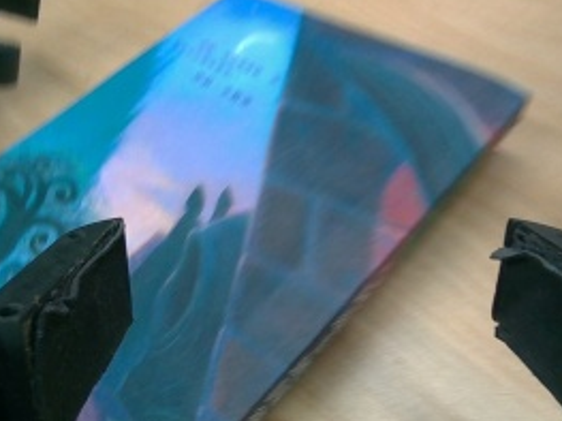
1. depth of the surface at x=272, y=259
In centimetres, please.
15.9 centimetres.
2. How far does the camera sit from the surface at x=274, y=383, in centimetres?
The depth is 13.7 centimetres.
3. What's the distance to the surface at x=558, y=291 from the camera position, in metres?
Approximately 0.076 metres.
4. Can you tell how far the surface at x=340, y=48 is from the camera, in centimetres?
It's 21.7 centimetres away.
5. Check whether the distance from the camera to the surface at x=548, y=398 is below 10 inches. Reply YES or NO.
YES.
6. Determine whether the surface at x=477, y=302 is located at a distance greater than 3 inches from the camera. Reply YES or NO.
YES.
